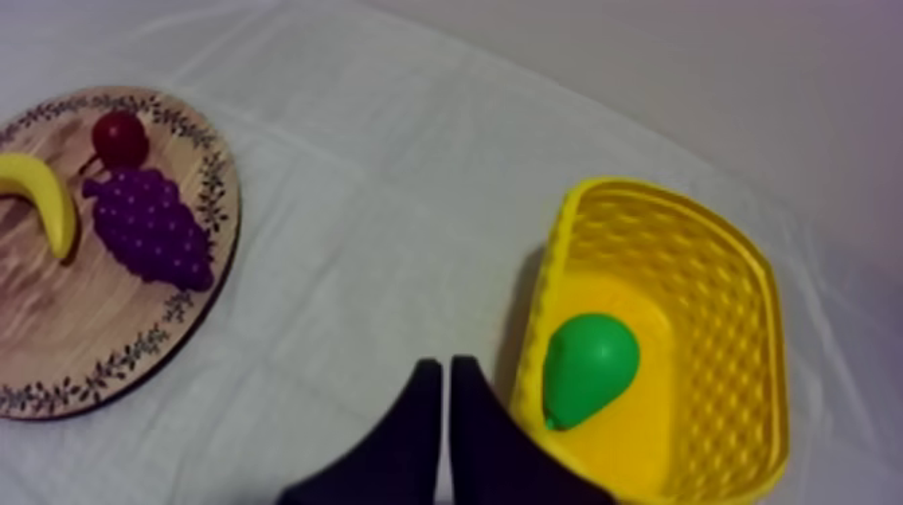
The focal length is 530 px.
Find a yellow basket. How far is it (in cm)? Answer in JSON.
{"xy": [712, 309], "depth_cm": 37.4}
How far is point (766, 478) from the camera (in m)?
0.245
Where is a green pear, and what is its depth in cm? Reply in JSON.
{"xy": [590, 365], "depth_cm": 32.0}
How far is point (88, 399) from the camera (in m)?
0.249
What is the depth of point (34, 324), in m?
0.266
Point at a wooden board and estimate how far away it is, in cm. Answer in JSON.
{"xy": [82, 323], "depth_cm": 27.8}
